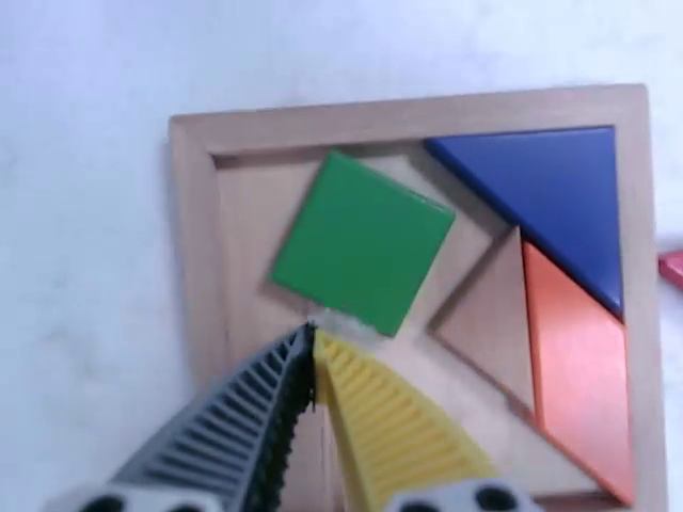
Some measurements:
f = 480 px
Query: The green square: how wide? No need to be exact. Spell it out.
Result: Four centimetres
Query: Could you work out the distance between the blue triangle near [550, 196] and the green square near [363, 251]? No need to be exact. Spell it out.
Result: Five centimetres
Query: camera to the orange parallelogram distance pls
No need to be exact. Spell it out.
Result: Twelve centimetres
